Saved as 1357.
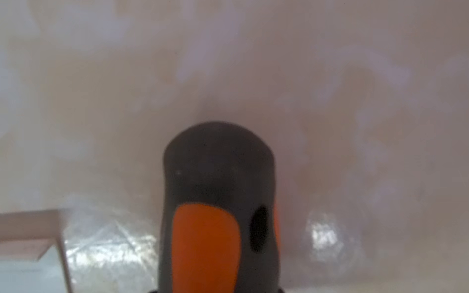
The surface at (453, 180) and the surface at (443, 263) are 26 millimeters apart.
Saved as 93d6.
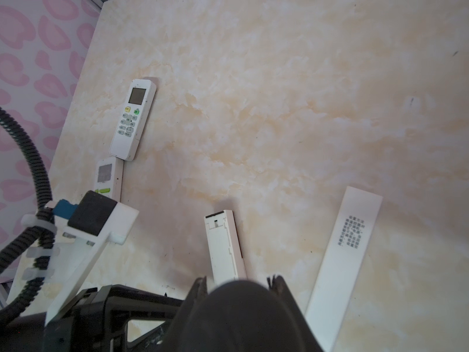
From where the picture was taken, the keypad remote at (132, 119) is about 331 millimeters away.
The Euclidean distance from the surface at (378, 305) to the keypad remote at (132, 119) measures 385 millimeters.
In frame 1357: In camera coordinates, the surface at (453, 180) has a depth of 101 millimeters.
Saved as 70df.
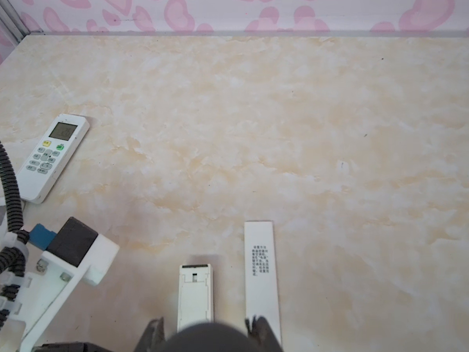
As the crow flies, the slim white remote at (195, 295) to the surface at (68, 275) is 105 millimeters.
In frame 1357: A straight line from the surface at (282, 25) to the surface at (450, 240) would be 79 millimeters long.
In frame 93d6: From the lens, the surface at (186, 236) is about 261 millimeters away.
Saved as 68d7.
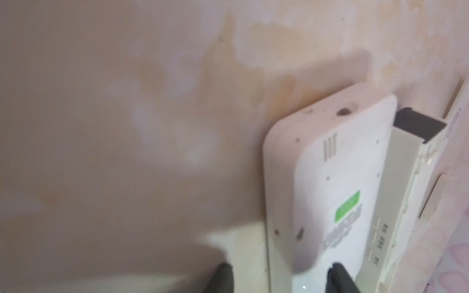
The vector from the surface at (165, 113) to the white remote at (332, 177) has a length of 54 millimeters.
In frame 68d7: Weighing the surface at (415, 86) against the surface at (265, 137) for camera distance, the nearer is the surface at (265, 137).
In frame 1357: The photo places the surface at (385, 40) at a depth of 89 millimeters.
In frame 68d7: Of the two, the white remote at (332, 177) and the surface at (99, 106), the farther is the white remote at (332, 177).
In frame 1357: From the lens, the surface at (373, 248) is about 107 millimeters away.
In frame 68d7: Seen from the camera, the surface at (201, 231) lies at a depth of 86 millimeters.
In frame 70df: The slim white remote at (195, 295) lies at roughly 227 millimeters from the camera.
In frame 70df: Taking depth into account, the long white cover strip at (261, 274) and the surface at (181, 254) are 84 millimeters apart.
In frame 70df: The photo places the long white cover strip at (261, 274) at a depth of 249 millimeters.
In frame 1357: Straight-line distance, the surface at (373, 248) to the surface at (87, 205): 88 millimeters.
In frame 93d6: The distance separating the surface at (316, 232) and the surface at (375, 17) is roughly 216 millimeters.
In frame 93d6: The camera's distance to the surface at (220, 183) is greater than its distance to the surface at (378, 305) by 89 millimeters.
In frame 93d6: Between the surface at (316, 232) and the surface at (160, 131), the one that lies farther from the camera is the surface at (160, 131).
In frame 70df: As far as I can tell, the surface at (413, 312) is 231 millimeters from the camera.
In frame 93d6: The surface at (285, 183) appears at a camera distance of 214 millimeters.
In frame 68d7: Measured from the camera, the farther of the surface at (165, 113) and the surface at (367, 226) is the surface at (367, 226).
